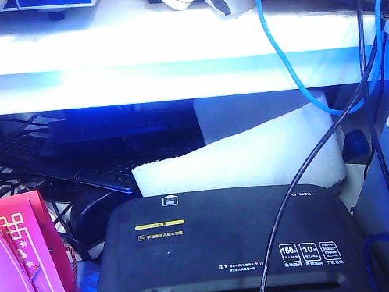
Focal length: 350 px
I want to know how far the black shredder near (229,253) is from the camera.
Relative to the camera, the black shredder near (229,253) sits at a depth of 0.428 metres.

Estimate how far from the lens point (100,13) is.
The distance from the camera to point (100,13) is 0.421 metres.

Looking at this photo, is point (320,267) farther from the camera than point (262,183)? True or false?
false

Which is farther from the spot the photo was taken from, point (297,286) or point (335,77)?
Of point (297,286) and point (335,77), the more remote from the camera is point (335,77).

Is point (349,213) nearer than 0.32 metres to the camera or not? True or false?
false

